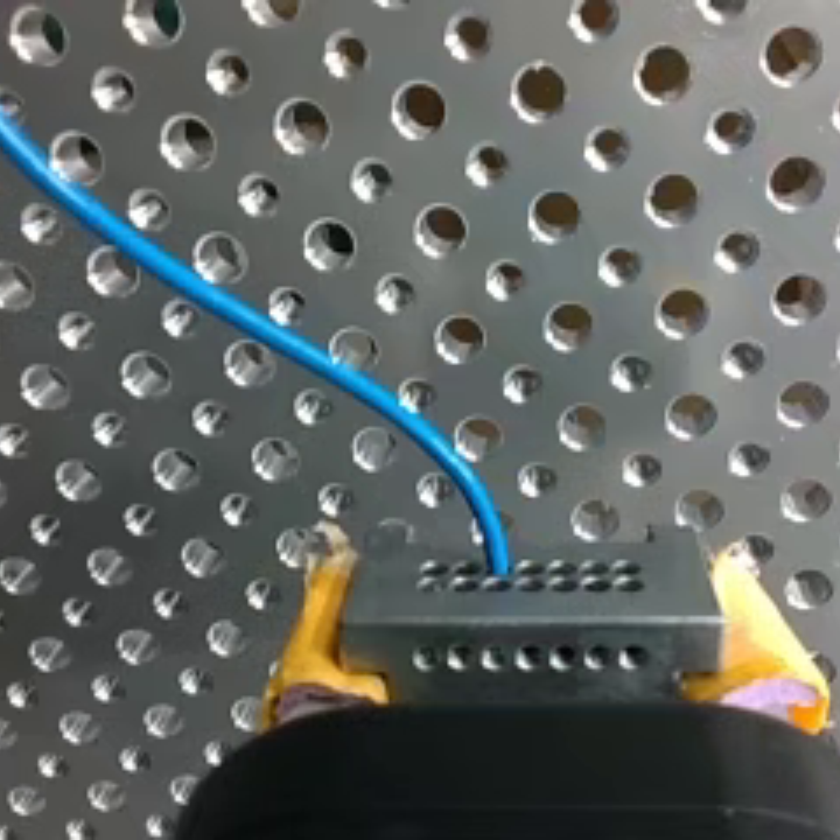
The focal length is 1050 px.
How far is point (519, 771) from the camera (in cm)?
7.8
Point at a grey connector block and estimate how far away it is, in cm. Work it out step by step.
Pixel: (582, 631)
Edge pixels: (343, 630), (720, 611)
Span in the image = √((720 − 343)² + (630 − 611)²) = 377 px
True span ≈ 4.0 cm
Distance from the camera = focal length × true span ÷ span in the image = 1050 × 4.0 ÷ 377 = 11.1 cm
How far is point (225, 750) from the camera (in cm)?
24.0
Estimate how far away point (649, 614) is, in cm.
11.1
